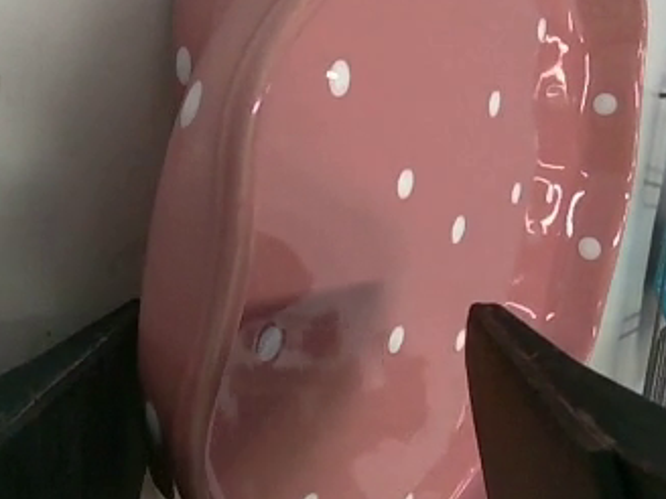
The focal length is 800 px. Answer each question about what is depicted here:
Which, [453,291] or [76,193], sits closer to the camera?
[76,193]

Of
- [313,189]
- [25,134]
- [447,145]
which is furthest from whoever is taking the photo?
[447,145]

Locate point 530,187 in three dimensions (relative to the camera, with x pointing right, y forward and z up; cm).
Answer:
(6.0, 23.9, 1.9)

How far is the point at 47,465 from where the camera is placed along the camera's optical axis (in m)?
0.10

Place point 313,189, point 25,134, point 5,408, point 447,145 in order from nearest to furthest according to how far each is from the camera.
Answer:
1. point 5,408
2. point 25,134
3. point 313,189
4. point 447,145

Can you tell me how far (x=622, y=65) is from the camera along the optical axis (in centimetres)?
23.8

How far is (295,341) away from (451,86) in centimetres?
7.6

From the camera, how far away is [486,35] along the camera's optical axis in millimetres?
201

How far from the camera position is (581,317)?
252 millimetres

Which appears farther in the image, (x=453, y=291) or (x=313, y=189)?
(x=453, y=291)

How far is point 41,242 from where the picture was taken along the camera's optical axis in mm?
127

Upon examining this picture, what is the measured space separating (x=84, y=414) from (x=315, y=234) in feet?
0.21

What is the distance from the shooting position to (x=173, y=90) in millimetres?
146

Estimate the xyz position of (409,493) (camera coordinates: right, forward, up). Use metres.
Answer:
(0.019, 0.199, -0.061)

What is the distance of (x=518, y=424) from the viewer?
11.2 centimetres

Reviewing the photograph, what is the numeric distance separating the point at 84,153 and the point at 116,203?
0.46 inches

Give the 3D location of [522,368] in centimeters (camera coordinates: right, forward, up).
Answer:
(2.6, 10.9, -1.6)

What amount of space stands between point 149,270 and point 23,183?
0.092 ft

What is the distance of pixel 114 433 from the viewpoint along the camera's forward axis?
0.12m

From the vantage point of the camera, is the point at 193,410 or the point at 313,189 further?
the point at 313,189

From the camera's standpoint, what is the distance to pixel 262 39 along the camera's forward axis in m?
0.10

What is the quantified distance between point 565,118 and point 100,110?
158 mm
